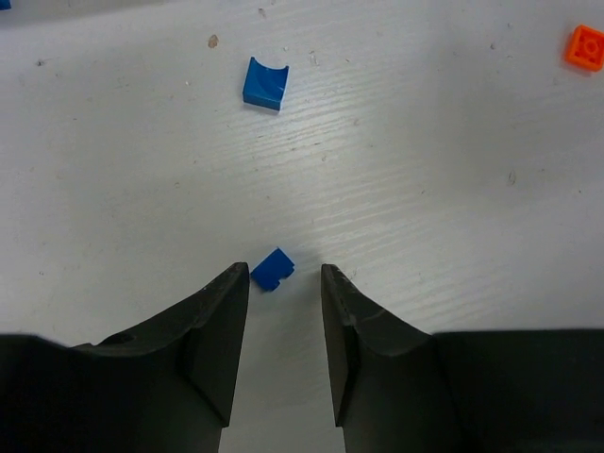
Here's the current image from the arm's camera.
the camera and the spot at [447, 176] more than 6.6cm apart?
Yes
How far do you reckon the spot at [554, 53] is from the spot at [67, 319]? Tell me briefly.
Somewhere around 24.3cm.
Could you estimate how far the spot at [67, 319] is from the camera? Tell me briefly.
Roughly 14.9cm from the viewpoint.
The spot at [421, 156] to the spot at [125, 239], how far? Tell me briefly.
Best guess: 13.1cm.
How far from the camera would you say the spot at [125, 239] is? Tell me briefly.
About 15.1cm from the camera.
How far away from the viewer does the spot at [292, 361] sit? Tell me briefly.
Looks like 15.6cm.
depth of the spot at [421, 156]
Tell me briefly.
Somewhere near 16.2cm.
